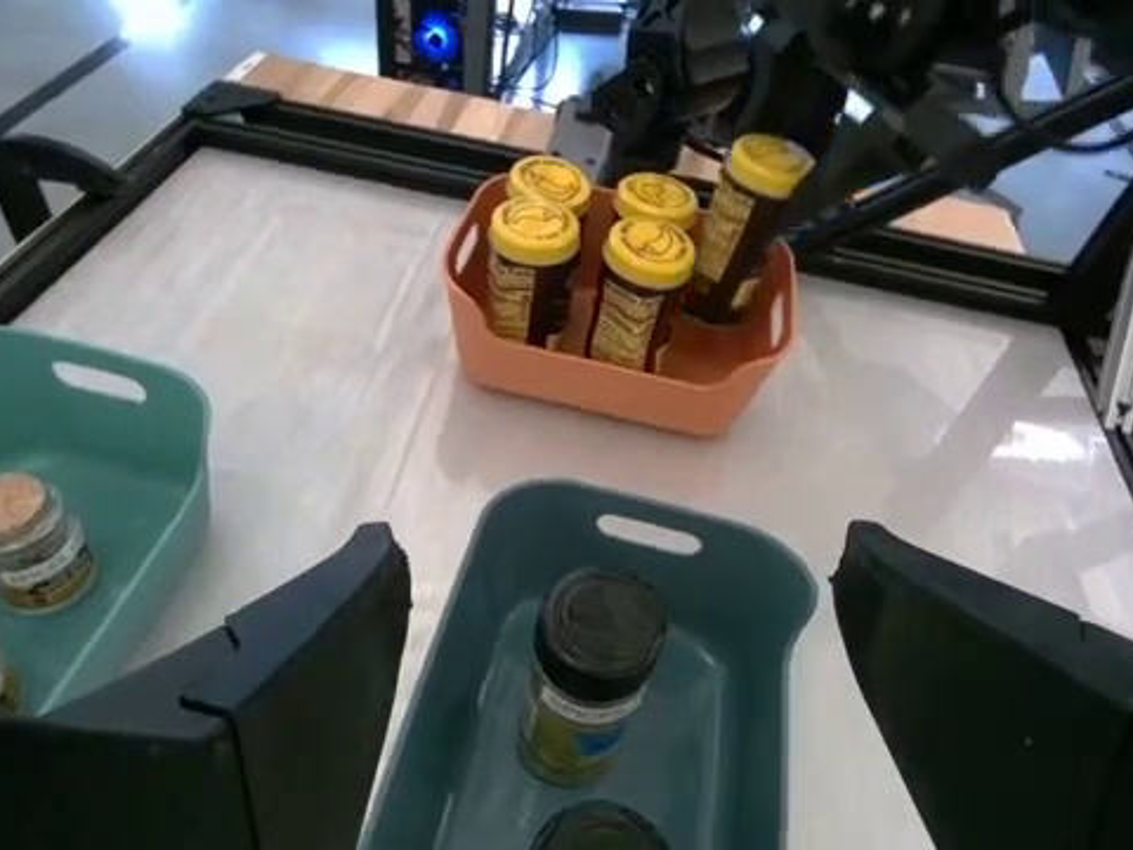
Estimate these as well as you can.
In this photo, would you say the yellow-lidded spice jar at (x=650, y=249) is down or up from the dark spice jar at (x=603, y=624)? Up.
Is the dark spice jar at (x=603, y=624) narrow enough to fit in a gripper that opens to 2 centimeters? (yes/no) No.
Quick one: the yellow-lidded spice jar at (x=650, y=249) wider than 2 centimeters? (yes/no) Yes.
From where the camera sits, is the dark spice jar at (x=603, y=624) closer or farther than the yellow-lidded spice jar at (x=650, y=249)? Closer.
